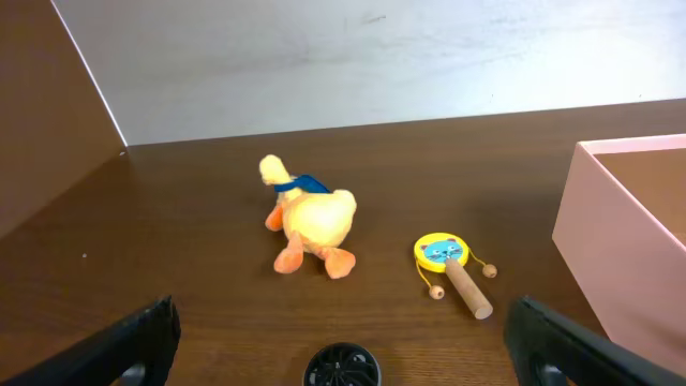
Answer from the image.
Which half of the photo would you search to find the box located at (620,224), left or right?
right
With 12 o'clock as straight ahead, which is closer to the direction of the box located at (620,224) for a viewer at the camera looking where it looks: 3 o'clock or 9 o'clock?
3 o'clock
